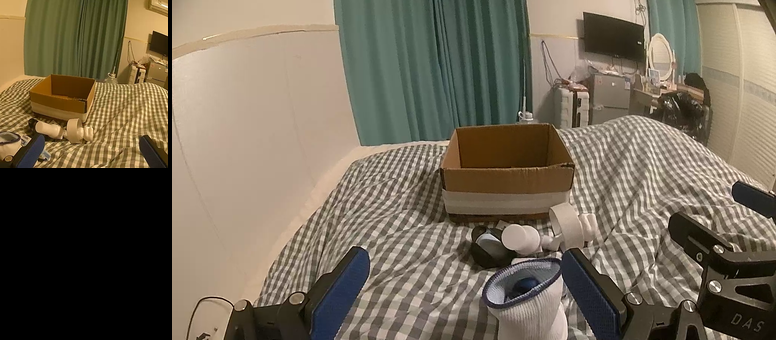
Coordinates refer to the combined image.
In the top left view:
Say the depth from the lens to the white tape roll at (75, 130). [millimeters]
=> 296 mm
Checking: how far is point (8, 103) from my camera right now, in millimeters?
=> 419 mm
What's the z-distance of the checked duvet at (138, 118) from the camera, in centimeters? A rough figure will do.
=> 35 cm
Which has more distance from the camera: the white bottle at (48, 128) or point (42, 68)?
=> Point (42, 68)
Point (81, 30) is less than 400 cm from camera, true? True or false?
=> True
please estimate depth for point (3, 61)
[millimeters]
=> 728 mm
